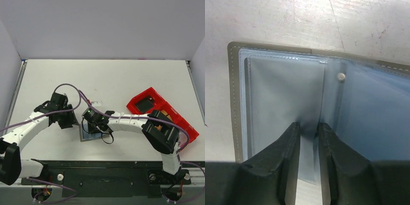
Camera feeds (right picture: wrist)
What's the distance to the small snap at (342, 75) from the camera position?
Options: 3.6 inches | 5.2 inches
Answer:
5.2 inches
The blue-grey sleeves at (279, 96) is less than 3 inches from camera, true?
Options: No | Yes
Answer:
No
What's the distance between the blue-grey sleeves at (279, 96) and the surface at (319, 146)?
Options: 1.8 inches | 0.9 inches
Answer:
1.8 inches
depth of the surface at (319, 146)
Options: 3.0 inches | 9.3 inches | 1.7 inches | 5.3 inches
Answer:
5.3 inches
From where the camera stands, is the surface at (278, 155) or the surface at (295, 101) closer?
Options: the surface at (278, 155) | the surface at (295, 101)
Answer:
the surface at (278, 155)
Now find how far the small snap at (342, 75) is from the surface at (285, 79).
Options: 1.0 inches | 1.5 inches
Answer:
1.5 inches
